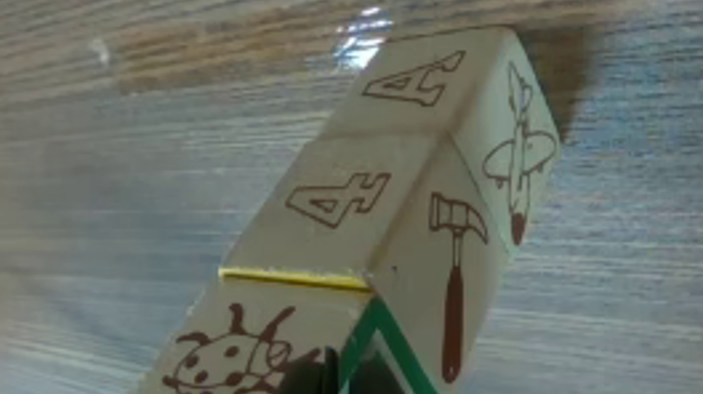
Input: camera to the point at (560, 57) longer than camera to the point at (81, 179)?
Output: No.
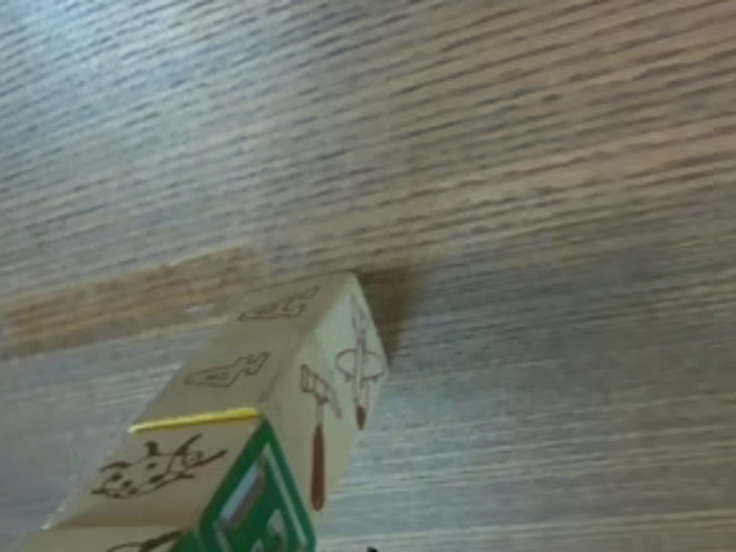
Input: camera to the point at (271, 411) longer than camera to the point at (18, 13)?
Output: No.
